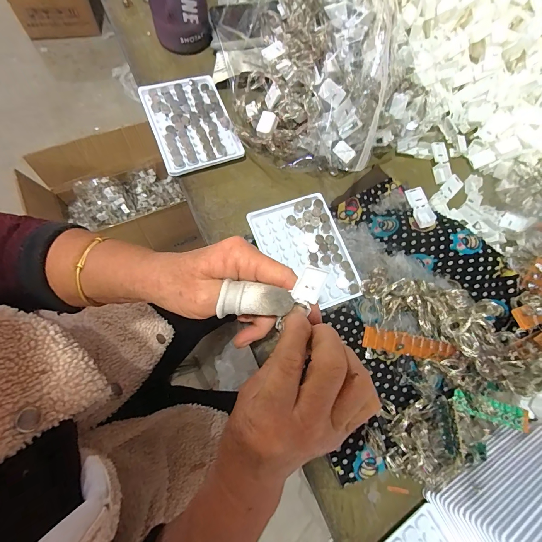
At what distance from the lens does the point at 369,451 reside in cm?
29.6

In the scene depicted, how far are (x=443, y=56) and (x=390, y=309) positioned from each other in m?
0.358

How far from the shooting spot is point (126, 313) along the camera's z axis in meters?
0.436

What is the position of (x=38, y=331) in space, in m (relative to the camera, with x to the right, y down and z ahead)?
(-0.185, 0.048, 0.244)

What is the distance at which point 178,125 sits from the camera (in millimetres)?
371

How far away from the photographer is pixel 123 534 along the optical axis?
0.310 meters

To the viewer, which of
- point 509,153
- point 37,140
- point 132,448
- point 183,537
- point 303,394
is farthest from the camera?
point 37,140

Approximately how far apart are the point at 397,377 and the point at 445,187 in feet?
0.837

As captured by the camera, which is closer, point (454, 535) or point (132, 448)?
point (454, 535)

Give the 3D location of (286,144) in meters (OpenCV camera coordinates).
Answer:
(0.018, -0.148, 0.360)

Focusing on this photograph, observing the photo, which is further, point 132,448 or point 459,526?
point 132,448

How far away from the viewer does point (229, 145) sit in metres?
0.373

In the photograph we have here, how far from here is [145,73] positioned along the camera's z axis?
1.318ft

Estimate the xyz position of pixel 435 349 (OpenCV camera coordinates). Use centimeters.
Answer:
(17.2, 8.2, 32.1)

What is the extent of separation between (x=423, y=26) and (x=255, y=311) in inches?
19.28

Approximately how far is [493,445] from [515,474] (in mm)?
41

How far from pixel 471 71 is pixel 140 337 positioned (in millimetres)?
600

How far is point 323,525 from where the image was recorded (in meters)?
0.859

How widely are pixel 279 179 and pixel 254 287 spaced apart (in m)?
0.206

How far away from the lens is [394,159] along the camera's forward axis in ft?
1.374

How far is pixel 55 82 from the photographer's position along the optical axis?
1170mm

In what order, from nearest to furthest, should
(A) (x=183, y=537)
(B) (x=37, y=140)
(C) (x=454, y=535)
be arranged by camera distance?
(A) (x=183, y=537) → (C) (x=454, y=535) → (B) (x=37, y=140)
